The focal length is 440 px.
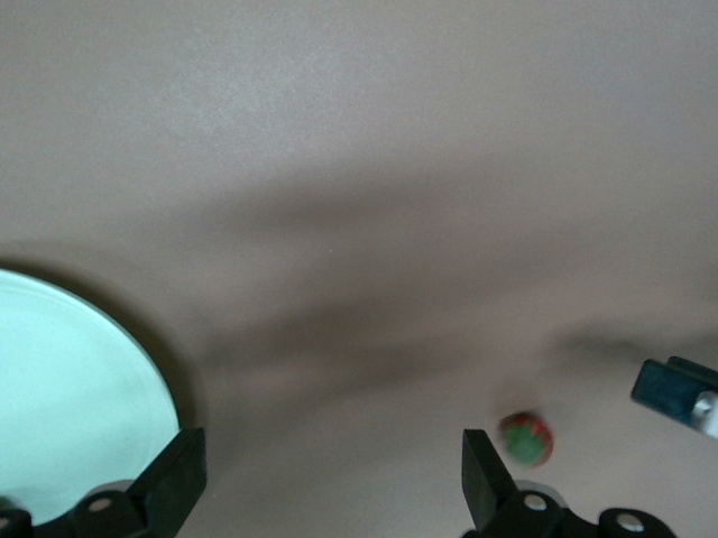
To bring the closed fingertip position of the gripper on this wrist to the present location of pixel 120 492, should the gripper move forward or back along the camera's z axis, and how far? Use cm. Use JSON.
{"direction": "back", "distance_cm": 5.6}

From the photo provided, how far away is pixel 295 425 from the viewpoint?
27.5cm

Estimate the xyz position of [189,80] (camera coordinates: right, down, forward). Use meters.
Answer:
(-0.086, -0.096, 0.215)

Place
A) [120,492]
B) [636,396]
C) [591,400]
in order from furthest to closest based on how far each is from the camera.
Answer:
[591,400]
[636,396]
[120,492]

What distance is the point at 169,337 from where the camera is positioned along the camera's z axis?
0.814 ft

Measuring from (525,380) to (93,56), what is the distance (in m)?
0.308

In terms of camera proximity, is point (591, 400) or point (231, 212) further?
point (591, 400)

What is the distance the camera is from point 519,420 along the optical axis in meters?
0.294

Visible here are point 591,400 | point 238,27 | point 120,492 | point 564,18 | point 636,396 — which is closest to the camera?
point 120,492

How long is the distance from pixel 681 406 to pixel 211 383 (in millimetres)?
273

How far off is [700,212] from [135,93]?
0.337 m

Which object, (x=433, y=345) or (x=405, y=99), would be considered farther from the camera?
(x=433, y=345)

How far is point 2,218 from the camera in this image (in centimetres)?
22.0

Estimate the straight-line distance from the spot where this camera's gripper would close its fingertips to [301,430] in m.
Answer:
0.122

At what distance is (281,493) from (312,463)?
0.100 ft

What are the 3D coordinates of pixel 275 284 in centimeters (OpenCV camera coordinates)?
(-5.0, 0.6, 24.9)

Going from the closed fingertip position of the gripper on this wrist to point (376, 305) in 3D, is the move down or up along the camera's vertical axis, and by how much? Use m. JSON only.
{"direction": "up", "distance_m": 0.043}

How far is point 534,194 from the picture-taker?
256mm

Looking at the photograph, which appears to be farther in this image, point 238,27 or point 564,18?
point 564,18

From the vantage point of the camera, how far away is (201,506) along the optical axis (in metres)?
0.281

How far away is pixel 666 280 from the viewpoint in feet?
0.935

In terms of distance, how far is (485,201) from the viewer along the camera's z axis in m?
0.253

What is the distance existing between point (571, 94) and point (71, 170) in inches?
10.67

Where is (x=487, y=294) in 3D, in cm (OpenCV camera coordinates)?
(7.7, 1.3, 26.9)

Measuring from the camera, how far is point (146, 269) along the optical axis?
0.236m

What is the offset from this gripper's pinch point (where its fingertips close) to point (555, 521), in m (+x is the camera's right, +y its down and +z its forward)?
(0.054, -0.006, -0.067)

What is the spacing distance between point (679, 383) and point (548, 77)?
19.1 cm
